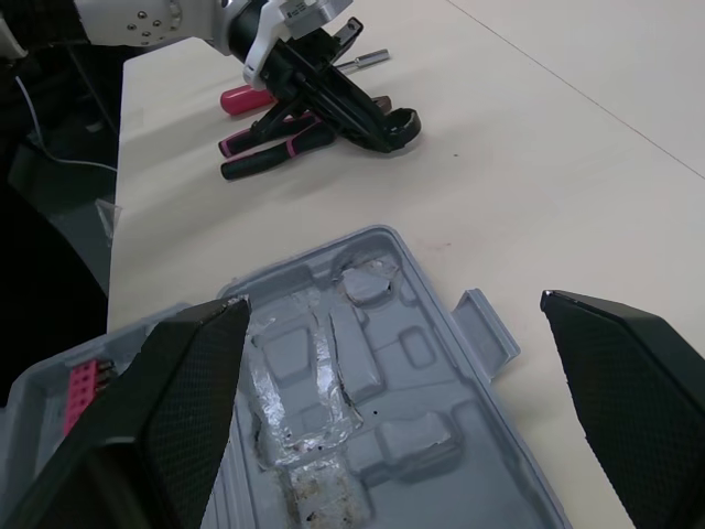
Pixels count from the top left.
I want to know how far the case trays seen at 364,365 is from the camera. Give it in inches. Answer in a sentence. The estimated depth of the case trays seen at 364,365 from the camera is 9.0 in.
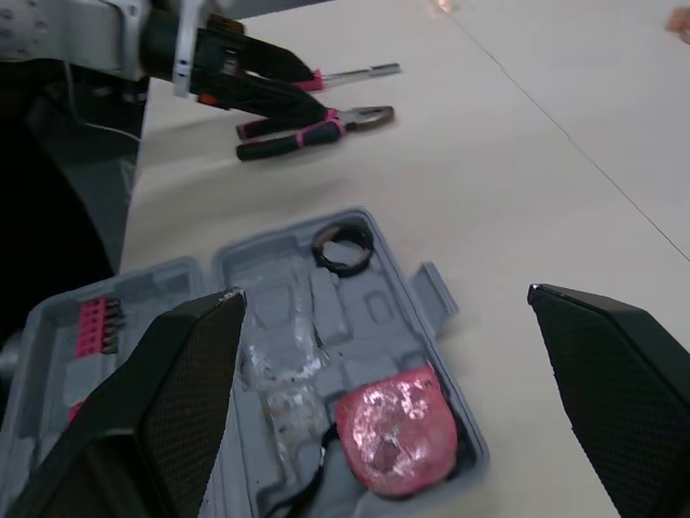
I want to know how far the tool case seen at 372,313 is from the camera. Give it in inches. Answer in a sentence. The estimated depth of the tool case seen at 372,313 from the camera is 10.8 in.
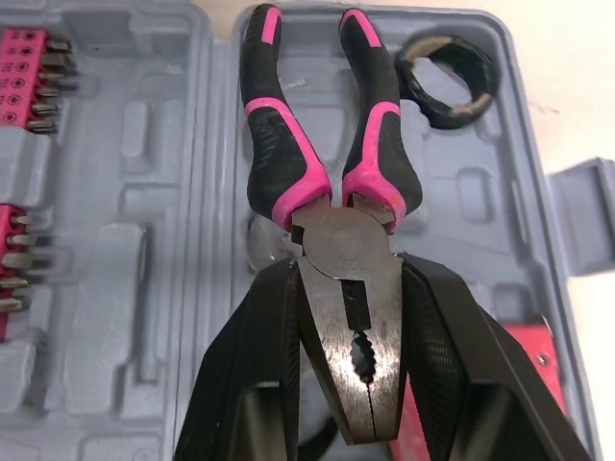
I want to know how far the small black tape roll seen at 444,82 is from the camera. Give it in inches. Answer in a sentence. The estimated depth of the small black tape roll seen at 444,82 from the camera is 6.6 in.
